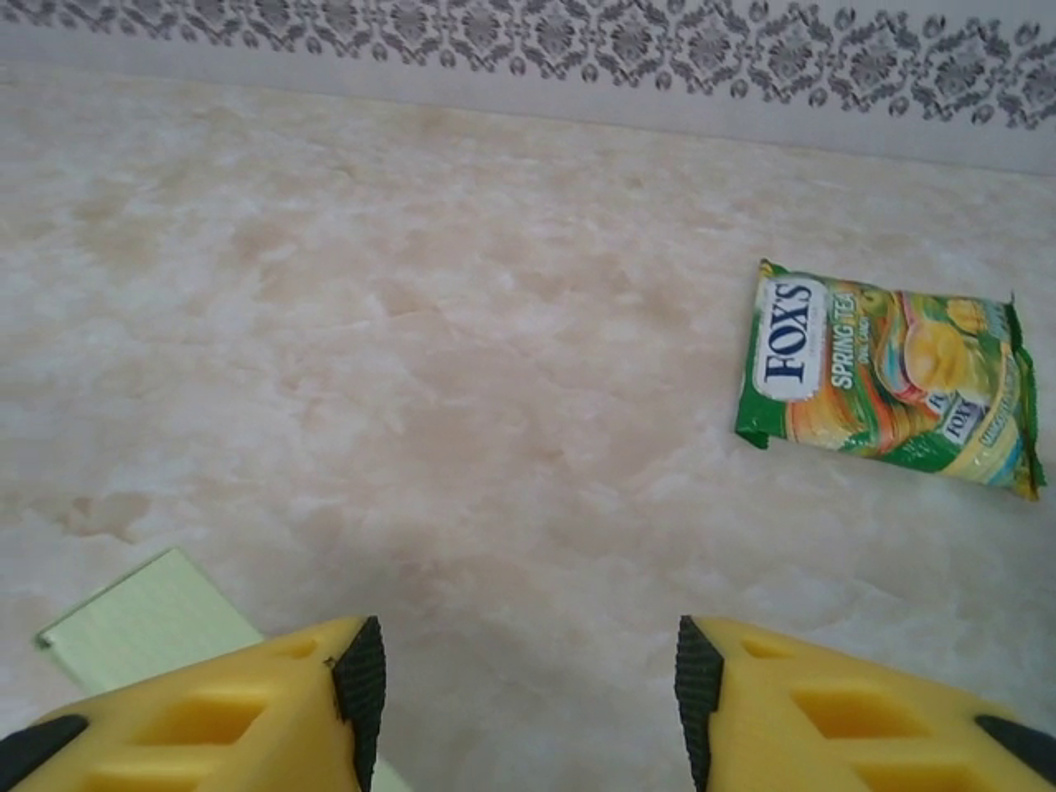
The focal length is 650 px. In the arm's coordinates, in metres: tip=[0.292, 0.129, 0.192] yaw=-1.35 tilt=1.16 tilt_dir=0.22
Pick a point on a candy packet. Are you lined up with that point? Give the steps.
Candy packet: at (914, 380)
Where the gripper would land if it went straight down: below the picture
Gap right in the picture ~ 0.197 m
Gap up in the picture ~ 0.189 m
Picture right, in the arm's axes = (cos(yaw), sin(yaw)) = (cos(-1.35), sin(-1.35)) = (0.219, -0.976)
Picture up, in the arm's axes = (-sin(yaw), cos(yaw)) = (0.976, 0.219)
Move = gap right * picture right + gap up * picture up = 0.197 * (0.219, -0.976) + 0.189 * (0.976, 0.219) = (0.228, -0.151) m
Target = tip + move = (0.292, 0.129) + (0.228, -0.151) = (0.520, -0.022) m
Length of the move = sqrt(0.228**2 + (-0.151)**2) = 0.273 m
Lined up (within 0.02 m)? 0.273 >= 0.02, so no
